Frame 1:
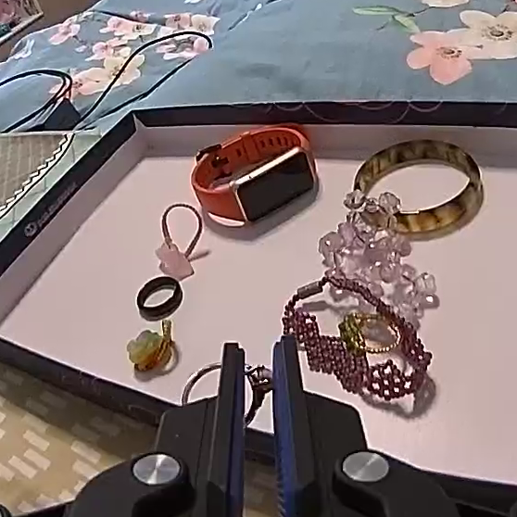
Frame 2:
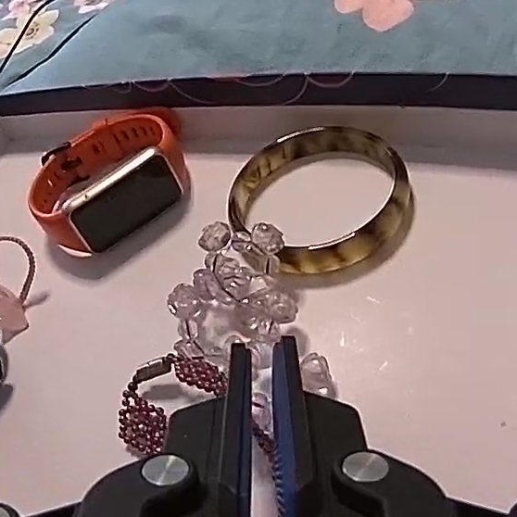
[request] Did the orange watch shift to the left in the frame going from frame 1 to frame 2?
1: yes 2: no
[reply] 1: yes
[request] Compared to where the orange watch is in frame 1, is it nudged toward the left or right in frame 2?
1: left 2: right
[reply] 1: left
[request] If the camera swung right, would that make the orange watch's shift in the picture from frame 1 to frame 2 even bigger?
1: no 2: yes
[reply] 2: yes
